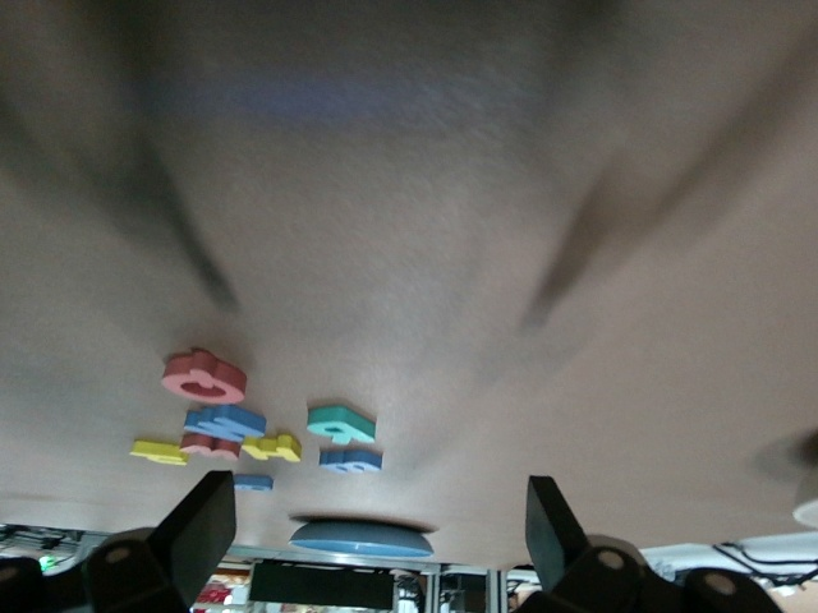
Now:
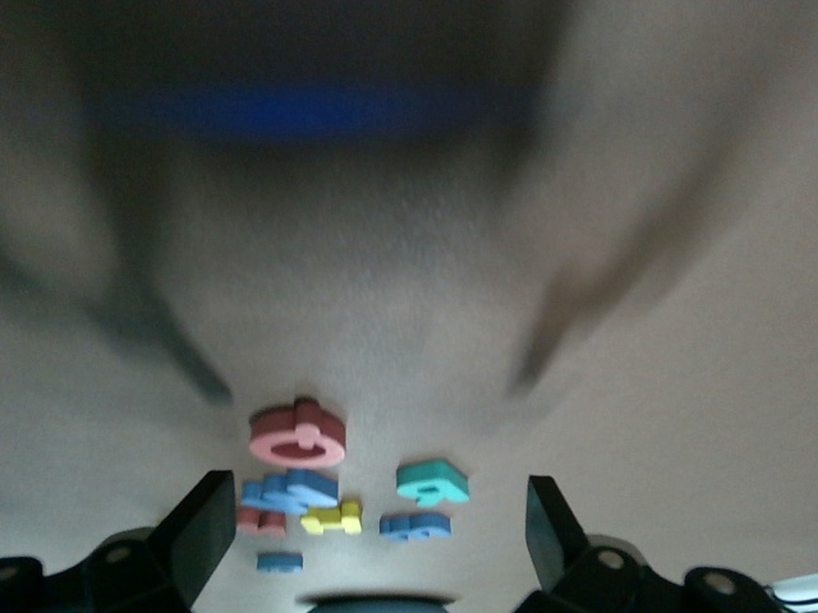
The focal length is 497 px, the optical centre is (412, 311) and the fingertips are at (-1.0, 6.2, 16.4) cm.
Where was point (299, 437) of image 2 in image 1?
[198, 379]
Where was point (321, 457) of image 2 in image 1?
[224, 397]
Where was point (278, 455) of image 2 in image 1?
[188, 391]
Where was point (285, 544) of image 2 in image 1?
[243, 466]
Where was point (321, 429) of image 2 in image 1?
[213, 374]
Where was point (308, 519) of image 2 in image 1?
[248, 446]
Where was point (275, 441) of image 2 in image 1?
[181, 380]
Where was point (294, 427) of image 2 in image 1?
[189, 371]
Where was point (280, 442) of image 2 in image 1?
[186, 381]
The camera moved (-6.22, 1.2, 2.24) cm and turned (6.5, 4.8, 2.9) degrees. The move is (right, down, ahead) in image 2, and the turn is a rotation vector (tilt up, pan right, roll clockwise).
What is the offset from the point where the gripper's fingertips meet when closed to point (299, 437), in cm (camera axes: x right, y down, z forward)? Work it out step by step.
In image 1: (198, 379)
Lens distortion: small
Without the rotation = (198, 379) rotated by (-6.5, -4.8, -2.9) degrees = (146, 454)
Parallax in x = 146 - 299 = -153 px
Pixels from centre = 146 - 412 = -266 px
Depth = (focal length * move right - pixels from centre * move ahead) / parallax = (497 * (-6.22) - (-266) * 2.24) / (-153) = (-3091.34 - (-595.84)) / (-153) = -2495.5 / (-153) = 16.3 cm
Right of the camera = (x - centre x) * depth / focal length = (299 - 412) * 16.3 / 497 = -3.7 cm
Down from the camera = (y - centre y) * depth / focal length = (437 - 311) * 16.3 / 497 = 4.1 cm
From the fingertips = (right, down, depth) - fingertips = (-3.7, 4.1, 16.3) - (-1.0, 6.2, 16.4) = (-2.7, -2.1, -0.1) cm
Between the fingers? no
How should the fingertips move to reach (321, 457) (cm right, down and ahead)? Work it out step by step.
In image 1: (224, 397)
Lens distortion: small
Without the rotation = (224, 397) rotated by (-6.5, -4.8, -2.9) degrees = (175, 472)
Parallax in x = 175 - 321 = -146 px
Pixels from centre = 175 - 412 = -237 px
Depth = (focal length * move right - pixels from centre * move ahead) / parallax = (497 * (-6.22) - (-237) * 2.24) / (-146) = (-3091.34 - (-530.88)) / (-146) = -2560.46 / (-146) = 17.5 cm
Right of the camera = (x - centre x) * depth / focal length = (321 - 412) * 17.5 / 497 = -3.2 cm
Down from the camera = (y - centre y) * depth / focal length = (457 - 311) * 17.5 / 497 = 5.1 cm
From the fingertips = (right, down, depth) - fingertips = (-3.2, 5.1, 17.5) - (-1.0, 6.2, 16.4) = (-2.2, -1.1, 1.1) cm
Between the fingers? maybe
